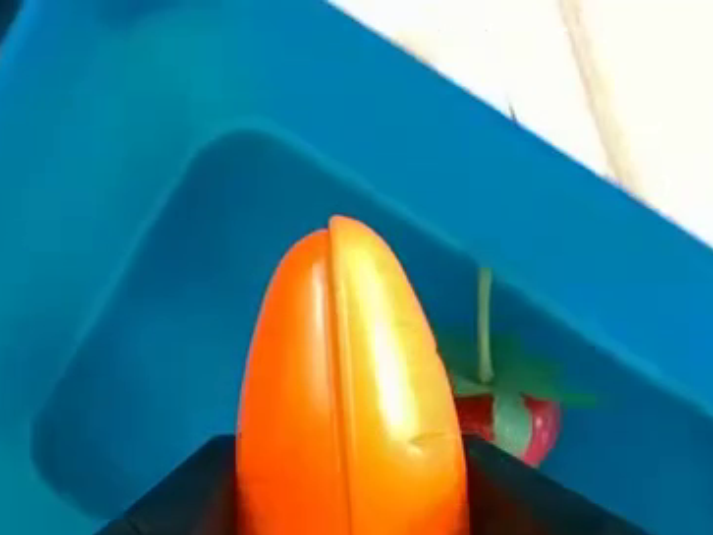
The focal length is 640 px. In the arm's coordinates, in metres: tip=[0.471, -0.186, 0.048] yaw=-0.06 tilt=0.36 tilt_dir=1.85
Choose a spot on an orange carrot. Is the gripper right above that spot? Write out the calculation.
Orange carrot: pixel (352, 463)
Spot straight below the gripper: (354, 463)
Offset right in the image ≈ 0.001 m
Offset up in the image ≈ 0.005 m
Image right, in the arm's axes = (cos(yaw), sin(yaw)) = (cos(-0.06), sin(-0.06)) = (0.998, -0.060)
Image up, in the arm's axes = (-sin(yaw), cos(yaw)) = (0.060, 0.998)
Move = offset right × image right + offset up × image up = 0.001 × (0.998, -0.060) + 0.005 × (0.060, 0.998) = (0.001, 0.005) m
New position = tip + move = (0.471, -0.186) + (0.001, 0.005) = (0.472, -0.181) m
Distance to move = √(0.001² + 0.005²) = 0.005 m
Lined up (within 0.02 m)? 0.005 < 0.02, so yes
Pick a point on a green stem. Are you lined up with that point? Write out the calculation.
Green stem: pixel (509, 417)
Spot straight below the gripper: (354, 463)
Offset right in the image ≈ 0.032 m
Offset up in the image ≈ 0.005 m
Image right, in the arm's axes = (cos(yaw), sin(yaw)) = (cos(-0.06), sin(-0.06)) = (0.998, -0.060)
Image up, in the arm's axes = (-sin(yaw), cos(yaw)) = (0.060, 0.998)
Move = offset right × image right + offset up × image up = 0.032 × (0.998, -0.060) + 0.005 × (0.060, 0.998) = (0.032, 0.003) m
New position = tip + move = (0.471, -0.186) + (0.032, 0.003) = (0.503, -0.183) m
Distance to move = √(0.032² + 0.003²) = 0.032 m
Lined up (within 0.02 m)? 0.032 ≥ 0.02, so no
